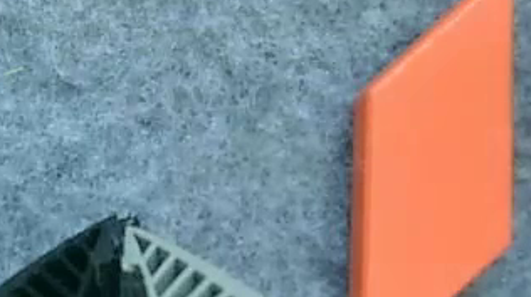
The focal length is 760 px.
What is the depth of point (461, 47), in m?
0.129
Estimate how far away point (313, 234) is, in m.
0.134
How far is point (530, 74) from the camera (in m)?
0.137
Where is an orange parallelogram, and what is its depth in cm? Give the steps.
Pixel: (431, 200)
Endpoints: (355, 168), (511, 173)
Size in pixels = √((511 - 355)² + (173 - 168)²) = 156 px
Actual size ≈ 2.6 cm
Distance = focal length × actual size / size in pixels = 760 × 2.6 / 156 = 12.7 cm
